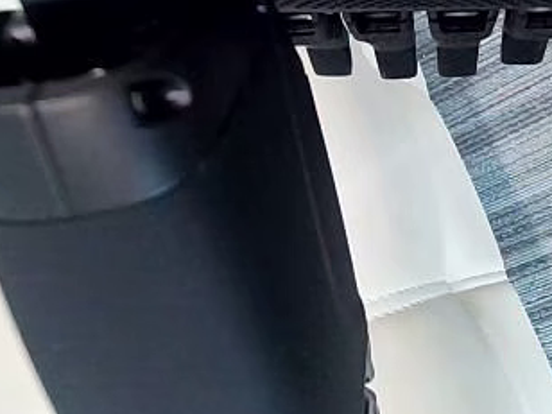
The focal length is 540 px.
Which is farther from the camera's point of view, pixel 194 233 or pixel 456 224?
pixel 456 224

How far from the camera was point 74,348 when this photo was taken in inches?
2.32

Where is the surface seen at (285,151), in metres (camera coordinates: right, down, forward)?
(0.001, -0.006, 0.063)

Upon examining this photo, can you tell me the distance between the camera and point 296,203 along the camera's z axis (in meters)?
0.064

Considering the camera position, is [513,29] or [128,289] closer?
[128,289]

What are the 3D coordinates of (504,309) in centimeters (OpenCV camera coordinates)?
(17.5, 8.1, 40.0)

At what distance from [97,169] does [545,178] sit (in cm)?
56.2

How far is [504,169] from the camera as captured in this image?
1.800ft

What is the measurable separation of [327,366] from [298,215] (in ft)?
0.066

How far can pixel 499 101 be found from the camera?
0.550 m

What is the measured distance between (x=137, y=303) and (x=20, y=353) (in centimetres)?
28.7

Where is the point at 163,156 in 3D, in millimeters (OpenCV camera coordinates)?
(-9, -4, 49)

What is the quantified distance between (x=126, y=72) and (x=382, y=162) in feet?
0.923

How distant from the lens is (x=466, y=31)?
95 mm

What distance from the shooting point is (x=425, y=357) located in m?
0.271

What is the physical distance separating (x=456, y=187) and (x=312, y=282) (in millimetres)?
377

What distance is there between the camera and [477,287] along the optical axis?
0.367 metres

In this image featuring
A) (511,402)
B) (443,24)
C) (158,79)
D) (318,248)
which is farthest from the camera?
(511,402)

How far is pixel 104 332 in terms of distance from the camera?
0.188 feet

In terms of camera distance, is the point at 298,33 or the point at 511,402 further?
the point at 511,402

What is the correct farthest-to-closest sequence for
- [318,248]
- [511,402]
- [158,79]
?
[511,402] → [318,248] → [158,79]

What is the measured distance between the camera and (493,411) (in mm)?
302
